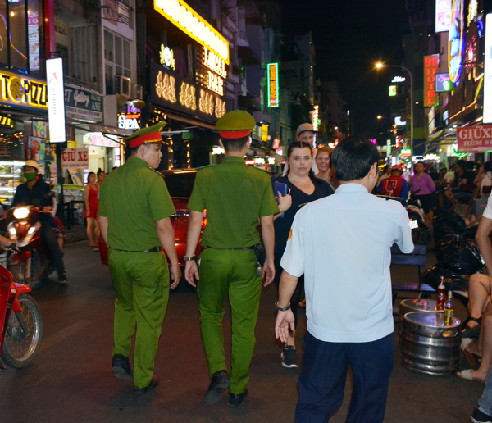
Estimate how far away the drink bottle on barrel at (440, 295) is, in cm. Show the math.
Endpoints: (442, 276), (440, 310)
Actual span ≈ 33.3 cm
Span in the image = √((442 - 440)² + (310 - 276)²) = 34 px
Focal length ≈ 490 px
Depth = focal length × actual span / span in the image = 490 × 33.3 / 34 = 479.9 cm
